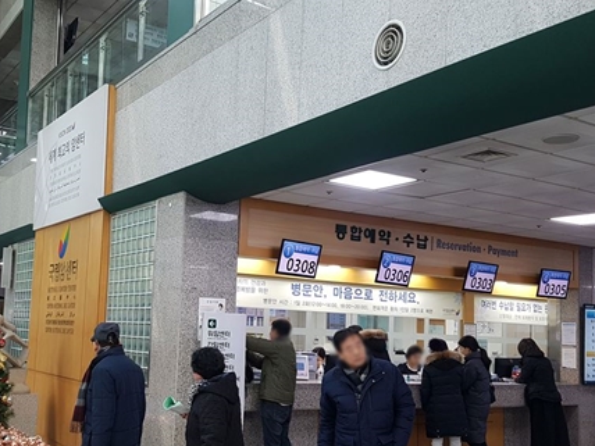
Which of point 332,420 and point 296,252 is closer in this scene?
point 332,420

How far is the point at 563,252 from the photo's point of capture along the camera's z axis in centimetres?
1023

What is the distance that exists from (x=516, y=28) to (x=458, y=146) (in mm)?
1893

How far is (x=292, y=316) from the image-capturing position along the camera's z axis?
29.4 ft

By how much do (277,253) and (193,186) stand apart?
4.74 ft

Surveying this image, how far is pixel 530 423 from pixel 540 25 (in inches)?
272

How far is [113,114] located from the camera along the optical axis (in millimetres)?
7841

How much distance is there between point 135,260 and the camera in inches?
292

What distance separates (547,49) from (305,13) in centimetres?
195

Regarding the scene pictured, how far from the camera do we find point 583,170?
19.7 feet

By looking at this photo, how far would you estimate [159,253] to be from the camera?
6.96 meters

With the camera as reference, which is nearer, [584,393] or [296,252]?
[296,252]

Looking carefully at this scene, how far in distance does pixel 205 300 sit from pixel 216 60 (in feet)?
6.95

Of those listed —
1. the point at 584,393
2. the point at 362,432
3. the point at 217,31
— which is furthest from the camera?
the point at 584,393

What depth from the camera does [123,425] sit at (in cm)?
443

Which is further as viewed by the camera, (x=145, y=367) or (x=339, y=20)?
(x=145, y=367)

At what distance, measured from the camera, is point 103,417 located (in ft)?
14.3

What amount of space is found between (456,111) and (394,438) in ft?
6.09

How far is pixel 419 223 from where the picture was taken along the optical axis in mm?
9072

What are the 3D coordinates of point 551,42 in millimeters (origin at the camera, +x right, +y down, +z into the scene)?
(1114, -796, 3364)

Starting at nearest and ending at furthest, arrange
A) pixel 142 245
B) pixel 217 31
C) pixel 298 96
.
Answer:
pixel 298 96
pixel 217 31
pixel 142 245

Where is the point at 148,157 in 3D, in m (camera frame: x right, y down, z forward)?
(-1.42, -0.62, 6.95)

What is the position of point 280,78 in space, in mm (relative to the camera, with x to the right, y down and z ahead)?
(-124, -997, 5124)
